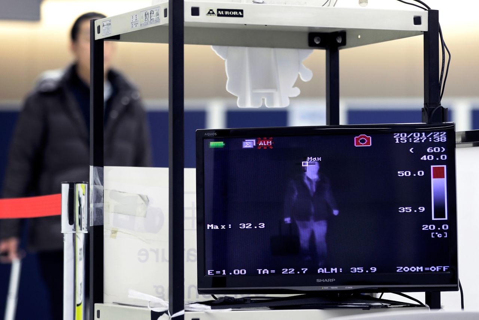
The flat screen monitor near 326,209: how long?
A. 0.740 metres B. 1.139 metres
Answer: A
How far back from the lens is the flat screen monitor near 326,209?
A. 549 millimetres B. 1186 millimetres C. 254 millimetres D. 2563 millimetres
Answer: D
